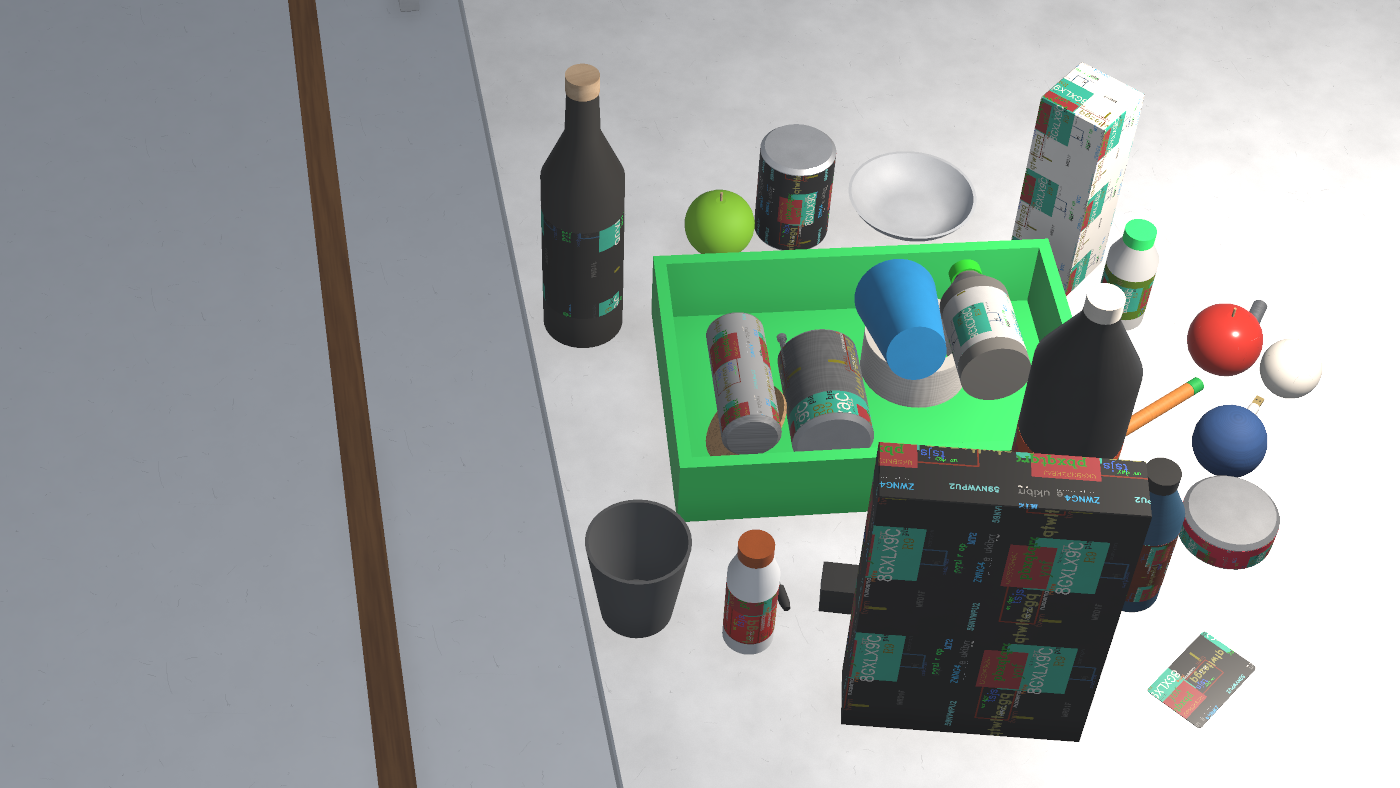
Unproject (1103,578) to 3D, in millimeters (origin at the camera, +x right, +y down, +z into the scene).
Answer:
(298, 136, 1534)

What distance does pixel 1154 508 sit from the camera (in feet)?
5.574

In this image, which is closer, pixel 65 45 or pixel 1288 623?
pixel 1288 623

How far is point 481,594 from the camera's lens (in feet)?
9.530

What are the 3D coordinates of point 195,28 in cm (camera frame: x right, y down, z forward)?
(-90.2, -65.4, 371.0)

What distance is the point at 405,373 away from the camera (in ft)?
10.422

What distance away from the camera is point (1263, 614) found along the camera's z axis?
1.793m

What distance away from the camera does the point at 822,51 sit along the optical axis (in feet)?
7.489

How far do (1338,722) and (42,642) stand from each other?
5.907 ft

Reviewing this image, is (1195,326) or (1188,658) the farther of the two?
(1195,326)

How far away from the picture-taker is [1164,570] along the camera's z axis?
175.8cm

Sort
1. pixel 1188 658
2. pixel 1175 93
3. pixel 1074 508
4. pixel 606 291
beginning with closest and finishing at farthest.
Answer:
pixel 1074 508 → pixel 1188 658 → pixel 606 291 → pixel 1175 93

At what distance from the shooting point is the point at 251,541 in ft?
9.680

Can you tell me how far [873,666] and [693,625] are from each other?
19.0 cm

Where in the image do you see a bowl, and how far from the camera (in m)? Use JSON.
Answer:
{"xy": [912, 195], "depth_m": 2.126}

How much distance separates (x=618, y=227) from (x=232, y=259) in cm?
159.7

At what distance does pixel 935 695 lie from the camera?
1.661 m

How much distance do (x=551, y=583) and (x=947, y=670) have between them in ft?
4.433
